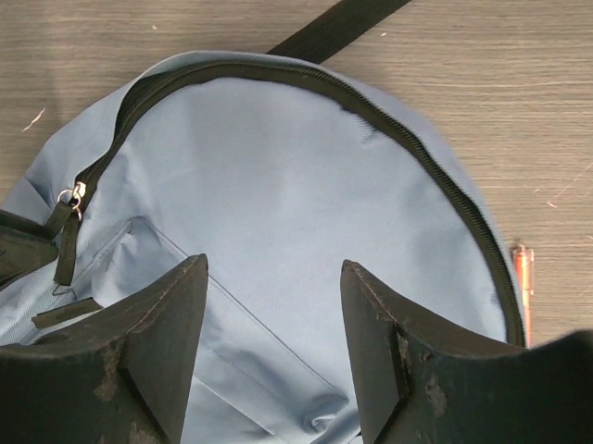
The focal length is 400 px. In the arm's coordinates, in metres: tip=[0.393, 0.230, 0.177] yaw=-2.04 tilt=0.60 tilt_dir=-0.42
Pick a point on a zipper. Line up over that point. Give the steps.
Zipper: at (153, 88)
Where the gripper would land: (280, 202)
Offset right in the picture ≈ -0.070 m
Offset up in the picture ≈ 0.068 m
Picture right, in the arm's axes = (cos(yaw), sin(yaw)) = (cos(-2.04), sin(-2.04)) = (-0.452, -0.892)
Picture up, in the arm's axes = (-sin(yaw), cos(yaw)) = (0.892, -0.452)
Move = offset right × picture right + offset up × picture up = -0.070 × (-0.452, -0.892) + 0.068 × (0.892, -0.452) = (0.092, 0.032) m
New position = tip + move = (0.393, 0.230) + (0.092, 0.032) = (0.485, 0.262) m
Distance to move = √(0.092² + 0.032²) = 0.097 m
Lined up already (within 0.02 m)? 0.097 ≥ 0.02, so no
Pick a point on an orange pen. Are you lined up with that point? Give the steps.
Orange pen: at (523, 253)
Where the gripper would land: (280, 202)
Offset right in the picture ≈ 0.192 m
Offset up in the picture ≈ -0.054 m
Picture right, in the arm's axes = (cos(yaw), sin(yaw)) = (cos(-2.04), sin(-2.04)) = (-0.452, -0.892)
Picture up, in the arm's axes = (-sin(yaw), cos(yaw)) = (0.892, -0.452)
Move = offset right × picture right + offset up × picture up = 0.192 × (-0.452, -0.892) + (-0.054) × (0.892, -0.452) = (-0.135, -0.147) m
New position = tip + move = (0.393, 0.230) + (-0.135, -0.147) = (0.258, 0.083) m
Distance to move = √((-0.135)² + (-0.147)²) = 0.200 m
Lined up (within 0.02 m)? 0.200 ≥ 0.02, so no
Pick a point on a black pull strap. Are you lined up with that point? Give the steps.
Black pull strap: at (308, 43)
Where the gripper would land: (280, 202)
Offset right in the picture ≈ 0.016 m
Offset up in the picture ≈ 0.099 m
Picture right, in the arm's axes = (cos(yaw), sin(yaw)) = (cos(-2.04), sin(-2.04)) = (-0.452, -0.892)
Picture up, in the arm's axes = (-sin(yaw), cos(yaw)) = (0.892, -0.452)
Move = offset right × picture right + offset up × picture up = 0.016 × (-0.452, -0.892) + 0.099 × (0.892, -0.452) = (0.081, -0.059) m
New position = tip + move = (0.393, 0.230) + (0.081, -0.059) = (0.474, 0.171) m
Distance to move = √(0.081² + (-0.059)²) = 0.100 m
Lined up (within 0.02 m)? 0.100 ≥ 0.02, so no
